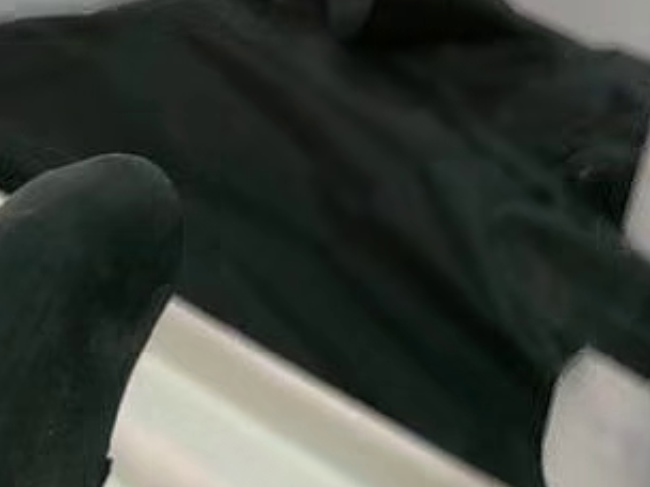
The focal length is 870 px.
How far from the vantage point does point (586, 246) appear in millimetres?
198

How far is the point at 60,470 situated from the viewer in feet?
0.24

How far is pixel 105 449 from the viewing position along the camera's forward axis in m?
0.08

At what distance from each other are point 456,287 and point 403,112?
0.15 meters

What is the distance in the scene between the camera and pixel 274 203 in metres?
0.46

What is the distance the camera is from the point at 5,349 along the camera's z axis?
0.07 m

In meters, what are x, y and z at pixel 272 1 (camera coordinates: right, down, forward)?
(-0.041, -0.189, 0.658)

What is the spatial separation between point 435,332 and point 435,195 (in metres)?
0.10

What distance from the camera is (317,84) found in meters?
0.54

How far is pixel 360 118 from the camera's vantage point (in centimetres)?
51.6

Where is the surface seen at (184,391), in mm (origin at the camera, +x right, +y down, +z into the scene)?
(-55, 57, 350)

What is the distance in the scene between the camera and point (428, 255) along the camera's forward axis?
44.5 cm

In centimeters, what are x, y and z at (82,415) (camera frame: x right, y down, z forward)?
(-2.0, 1.4, 7.6)

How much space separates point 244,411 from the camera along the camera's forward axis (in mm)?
343

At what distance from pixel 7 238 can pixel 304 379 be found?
0.27 m
